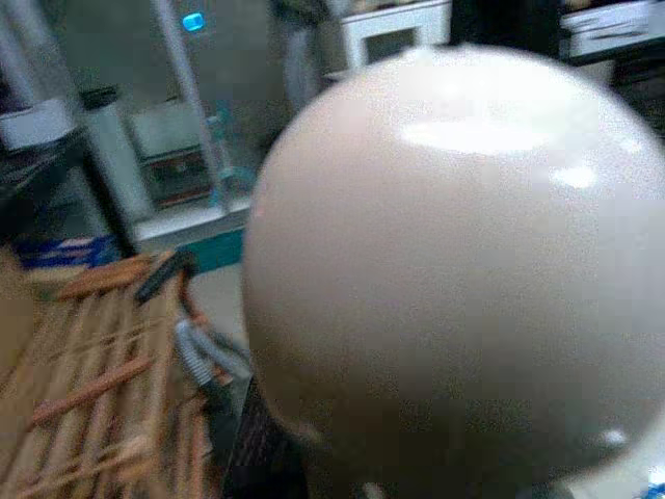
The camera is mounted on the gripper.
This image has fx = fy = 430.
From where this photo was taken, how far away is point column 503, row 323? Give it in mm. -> Roughly 50 millimeters.
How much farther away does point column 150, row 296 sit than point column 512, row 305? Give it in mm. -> Roughly 637 millimeters.
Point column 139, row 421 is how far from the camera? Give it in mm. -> Roughly 489 millimeters.
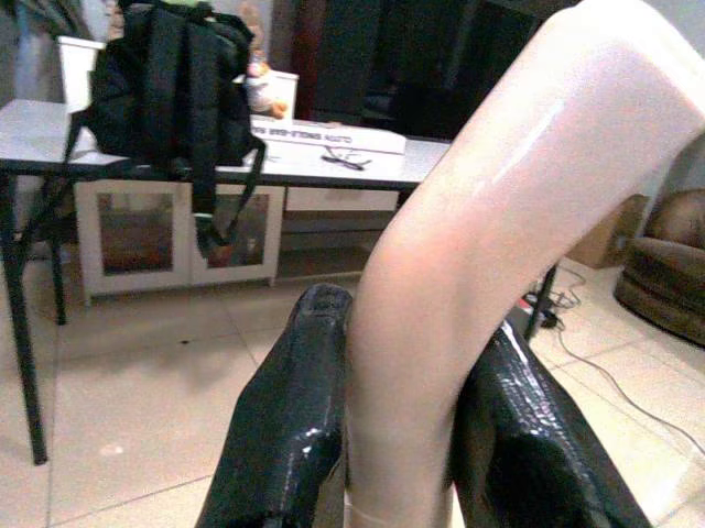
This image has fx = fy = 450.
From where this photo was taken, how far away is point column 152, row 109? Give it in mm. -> Roughly 626 millimeters.
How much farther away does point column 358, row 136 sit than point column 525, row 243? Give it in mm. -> Roughly 1102 millimeters.
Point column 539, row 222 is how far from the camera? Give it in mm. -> Roughly 60 millimeters.
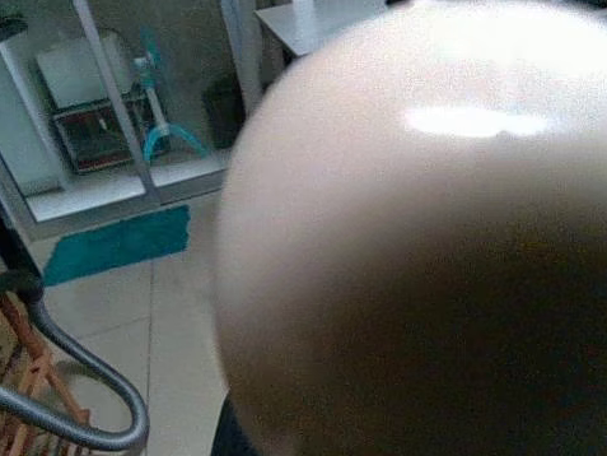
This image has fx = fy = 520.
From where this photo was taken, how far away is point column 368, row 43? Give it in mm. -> Roughly 65 millimeters.
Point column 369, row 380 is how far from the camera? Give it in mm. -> Roughly 58 millimeters.
